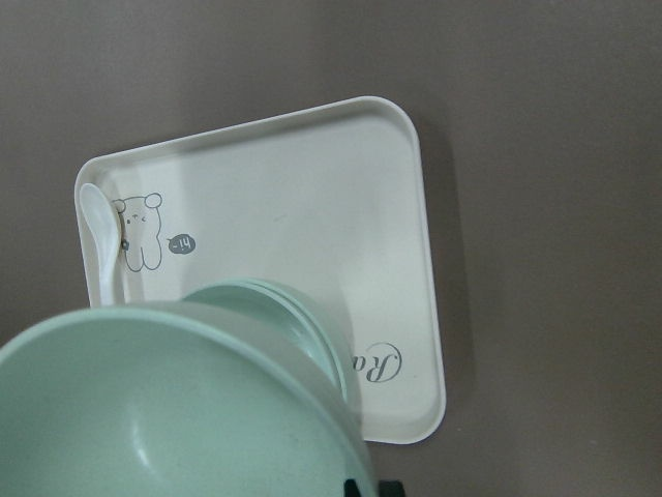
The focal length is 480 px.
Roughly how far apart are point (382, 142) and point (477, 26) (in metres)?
0.084

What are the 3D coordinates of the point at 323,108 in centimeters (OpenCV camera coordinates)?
(-0.5, -9.0, 31.0)

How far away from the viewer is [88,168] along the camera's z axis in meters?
0.408

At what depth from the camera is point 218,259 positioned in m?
0.369

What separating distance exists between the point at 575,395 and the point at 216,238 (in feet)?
0.863

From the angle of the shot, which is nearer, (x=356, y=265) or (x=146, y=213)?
(x=356, y=265)

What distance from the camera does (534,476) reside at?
0.285m

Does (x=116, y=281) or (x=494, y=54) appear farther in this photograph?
(x=116, y=281)

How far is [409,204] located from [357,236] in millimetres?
41

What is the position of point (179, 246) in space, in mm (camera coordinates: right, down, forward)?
(-122, 0, 384)

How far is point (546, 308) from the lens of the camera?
272 mm

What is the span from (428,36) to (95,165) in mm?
293

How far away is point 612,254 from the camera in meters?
0.256

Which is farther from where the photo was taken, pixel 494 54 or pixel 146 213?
pixel 146 213

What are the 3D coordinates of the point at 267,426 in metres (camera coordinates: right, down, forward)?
(-0.026, 0.074, 0.196)

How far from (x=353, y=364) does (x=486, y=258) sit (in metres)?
0.115

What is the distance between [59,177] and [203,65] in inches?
7.47

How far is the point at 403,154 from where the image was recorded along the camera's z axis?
29.7 cm

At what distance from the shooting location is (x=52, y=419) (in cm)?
18.9

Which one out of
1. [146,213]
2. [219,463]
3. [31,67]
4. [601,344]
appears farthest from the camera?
[31,67]

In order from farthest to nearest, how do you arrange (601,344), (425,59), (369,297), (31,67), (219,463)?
1. (31,67)
2. (369,297)
3. (425,59)
4. (601,344)
5. (219,463)

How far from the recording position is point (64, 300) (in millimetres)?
455

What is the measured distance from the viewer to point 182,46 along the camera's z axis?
363 mm
